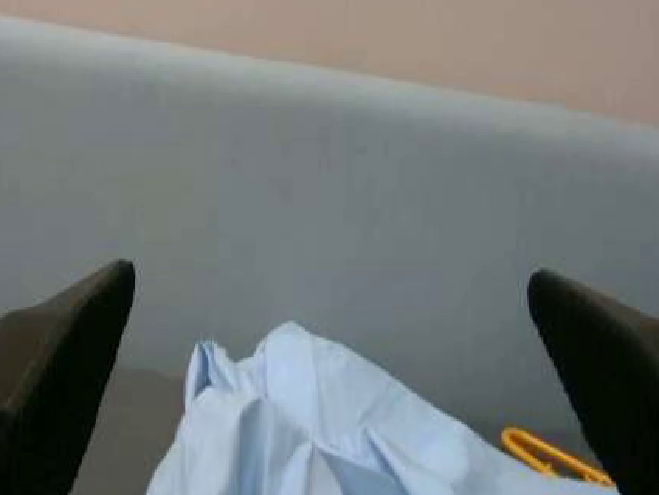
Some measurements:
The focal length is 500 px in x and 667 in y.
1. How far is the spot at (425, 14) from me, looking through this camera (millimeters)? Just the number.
846
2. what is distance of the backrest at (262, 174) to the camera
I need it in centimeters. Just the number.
74.9
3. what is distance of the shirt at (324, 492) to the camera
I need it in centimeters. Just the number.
46.0
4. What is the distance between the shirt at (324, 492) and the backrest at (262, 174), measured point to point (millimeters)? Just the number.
394
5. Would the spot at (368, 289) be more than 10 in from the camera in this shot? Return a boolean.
True
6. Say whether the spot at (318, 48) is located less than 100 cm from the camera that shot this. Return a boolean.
True
